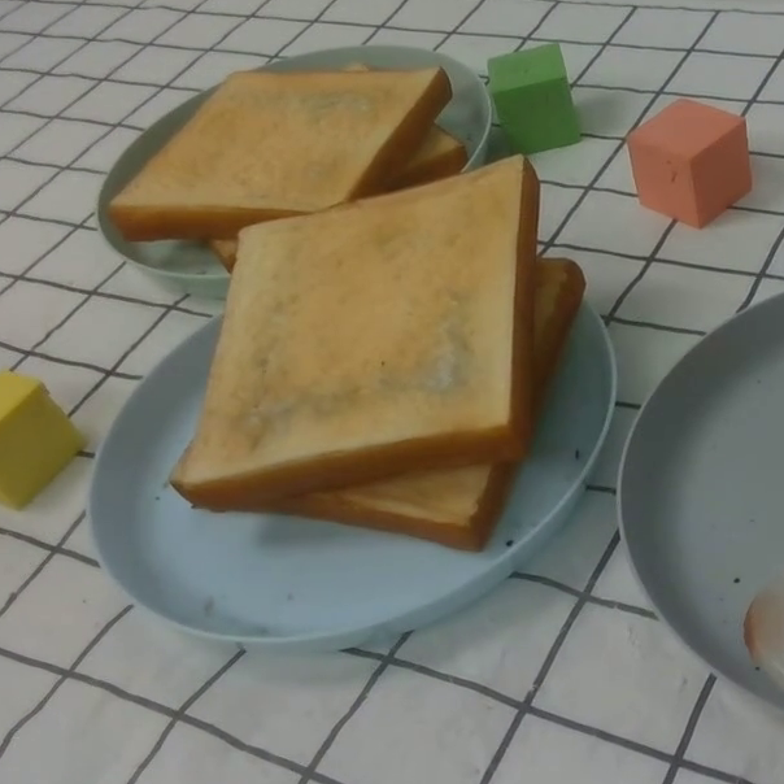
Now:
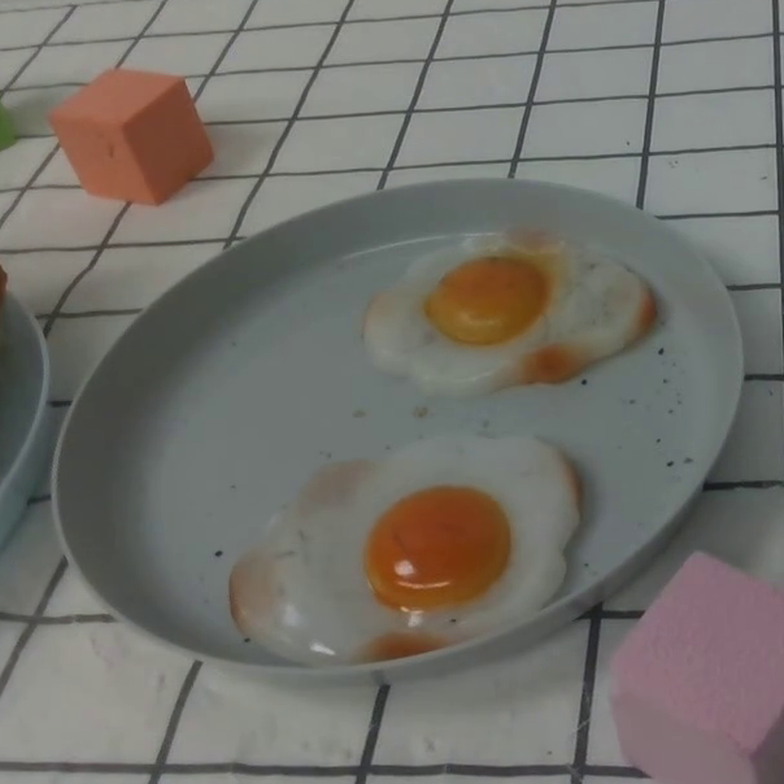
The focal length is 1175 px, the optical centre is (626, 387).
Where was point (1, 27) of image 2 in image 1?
[572, 19]
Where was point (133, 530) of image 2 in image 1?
[669, 541]
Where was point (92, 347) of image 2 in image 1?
[645, 358]
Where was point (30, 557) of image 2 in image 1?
[583, 540]
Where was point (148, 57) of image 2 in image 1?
[698, 73]
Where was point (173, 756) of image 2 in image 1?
[689, 753]
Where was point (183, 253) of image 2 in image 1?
[718, 280]
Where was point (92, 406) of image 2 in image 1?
[648, 423]
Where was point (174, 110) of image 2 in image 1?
[732, 149]
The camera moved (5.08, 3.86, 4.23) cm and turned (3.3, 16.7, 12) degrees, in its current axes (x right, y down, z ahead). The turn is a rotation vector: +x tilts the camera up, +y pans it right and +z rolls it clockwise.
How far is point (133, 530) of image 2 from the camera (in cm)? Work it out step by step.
Same point in image 1: (669, 541)
Lens distortion: small
Without the rotation = (669, 541) rotated by (-3.3, -16.7, -12) degrees = (361, 640)
Disparity in x = 361 - 133 = 228 px
Pixels from centre = 361 - 626 = -265 px
Depth = (focal length * move right - pixels from centre * move ahead) / disparity = (1175 * 5.08 - (-265) * 4.23) / 228 = (5969 - (-1120.95)) / 228 = 7089.95 / 228 = 31.1 cm
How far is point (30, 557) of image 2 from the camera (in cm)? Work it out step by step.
Same point in image 1: (583, 540)
Lens distortion: small
Without the rotation = (583, 540) rotated by (-3.3, -16.7, -12) degrees = (270, 662)
Disparity in x = 270 - 30 = 240 px
Pixels from centre = 270 - 626 = -356 px
Depth = (focal length * move right - pixels from centre * move ahead) / disparity = (1175 * 5.08 - (-356) * 4.23) / 240 = (5969 - (-1505.88)) / 240 = 7474.88 / 240 = 31.1 cm
